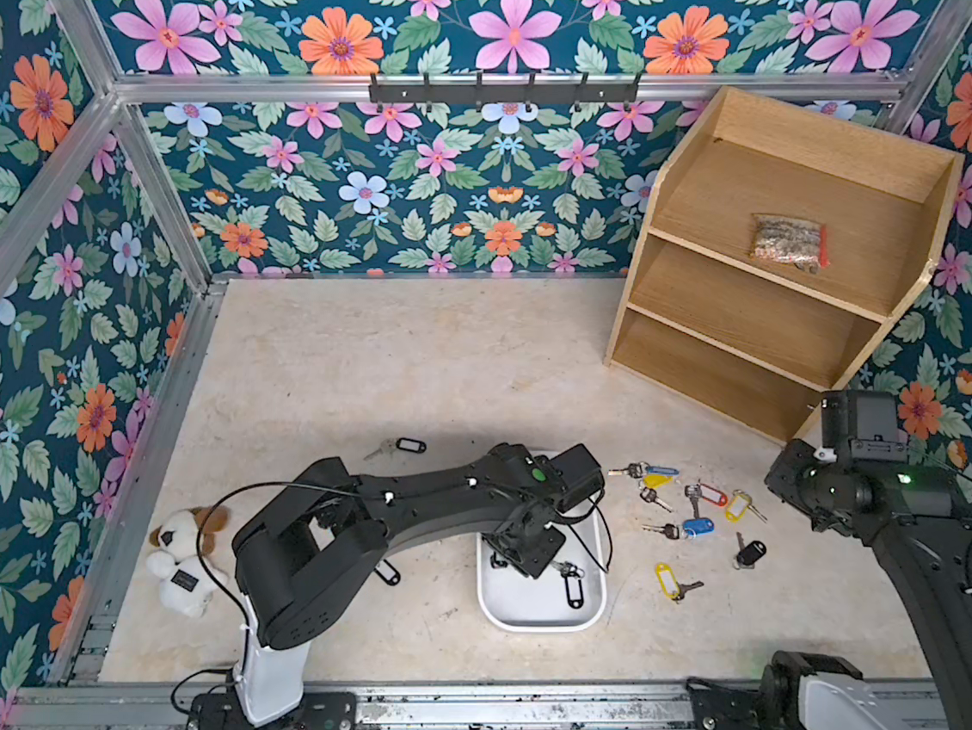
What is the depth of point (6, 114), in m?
0.766
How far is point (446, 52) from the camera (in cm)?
92.4
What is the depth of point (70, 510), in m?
0.892
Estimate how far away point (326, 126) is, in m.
1.021
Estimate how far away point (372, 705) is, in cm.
77.4
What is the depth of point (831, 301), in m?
0.770
